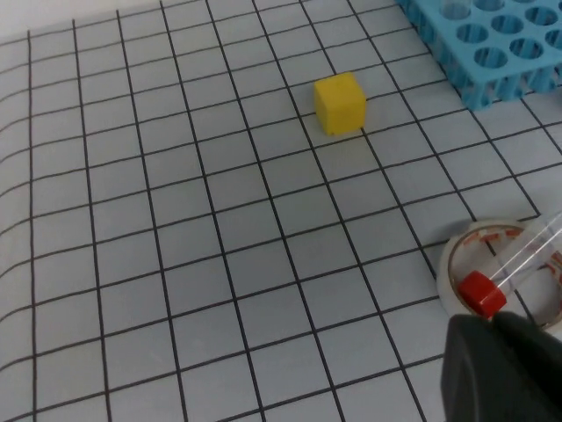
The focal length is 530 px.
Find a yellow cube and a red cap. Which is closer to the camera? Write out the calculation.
Yellow cube: pixel (340, 101), depth ≈ 45.7 cm
Red cap: pixel (479, 290), depth ≈ 36.8 cm
Comparison: 36.8 < 45.7
Closer to the camera: red cap
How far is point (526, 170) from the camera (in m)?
0.448
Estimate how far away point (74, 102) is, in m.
0.530
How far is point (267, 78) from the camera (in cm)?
53.4
